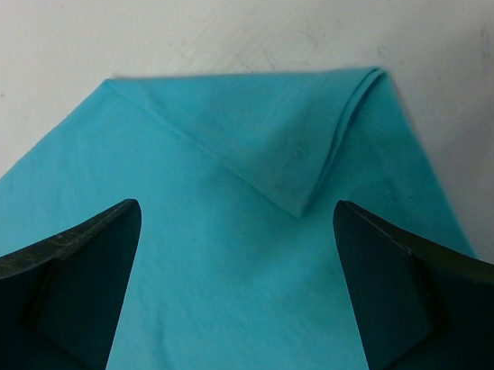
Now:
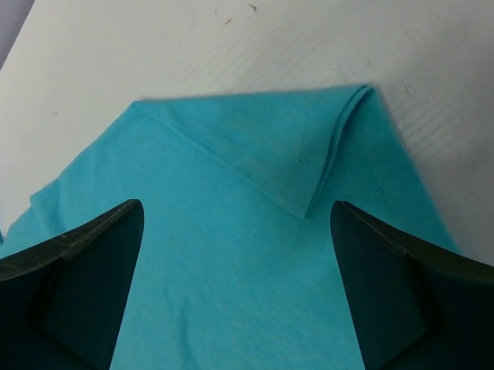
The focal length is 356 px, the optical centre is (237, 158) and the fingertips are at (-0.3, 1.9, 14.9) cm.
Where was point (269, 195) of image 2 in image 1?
[260, 190]
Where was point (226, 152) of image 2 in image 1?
[212, 140]
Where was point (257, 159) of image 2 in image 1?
[248, 149]
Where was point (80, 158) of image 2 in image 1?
[43, 143]
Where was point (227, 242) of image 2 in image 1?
[211, 241]
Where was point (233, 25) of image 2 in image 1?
out of view
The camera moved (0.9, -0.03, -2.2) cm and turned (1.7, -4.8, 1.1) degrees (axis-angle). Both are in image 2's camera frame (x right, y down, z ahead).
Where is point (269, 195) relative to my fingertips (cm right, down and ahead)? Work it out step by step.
In image 1: (260, 190)
Lens distortion: small
Corrected for the turn = (260, 190) rotated by (-1.7, 4.8, -1.1) degrees = (291, 200)
Disparity in x = 291 − 269 = 22 px
Pixels from centre = 291 − 237 = 54 px
Depth = (focal length × move right − pixels from centre × move ahead) / disparity = (356 × 0.9 − 54 × (-2.2)) / 22 = (320.4 − (-118.8)) / 22 = 439.2 / 22 = 20.0 cm
Right of the camera = (x − centre x) × depth / focal length = (269 − 237) × 20.0 / 356 = 1.8 cm
Down from the camera = (y − centre y) × depth / focal length = (195 − 158) × 20.0 / 356 = 2.1 cm
From the fingertips = (right, down, depth) − fingertips = (1.8, 2.1, 20.0) − (-0.3, 1.9, 14.9) = (2.1, 0.2, 5.1) cm
Between the fingers? no
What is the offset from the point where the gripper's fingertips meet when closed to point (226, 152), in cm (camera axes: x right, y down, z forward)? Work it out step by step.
In image 1: (212, 140)
Lens distortion: small
Corrected for the turn = (212, 140) rotated by (-1.7, 4.8, -1.1) degrees = (242, 151)
Disparity in x = 242 − 226 = 16 px
Pixels from centre = 242 − 237 = 5 px
Depth = (focal length × move right − pixels from centre × move ahead) / disparity = (356 × 0.9 − 5 × (-2.2)) / 16 = (320.4 − (-11)) / 16 = 331.4 / 16 = 20.7 cm
Right of the camera = (x − centre x) × depth / focal length = (226 − 237) × 20.7 / 356 = -0.6 cm
Down from the camera = (y − centre y) × depth / focal length = (152 − 158) × 20.7 / 356 = -0.3 cm
From the fingertips = (right, down, depth) − fingertips = (-0.6, -0.3, 20.7) − (-0.3, 1.9, 14.9) = (-0.3, -2.2, 5.8) cm
Between the fingers? no
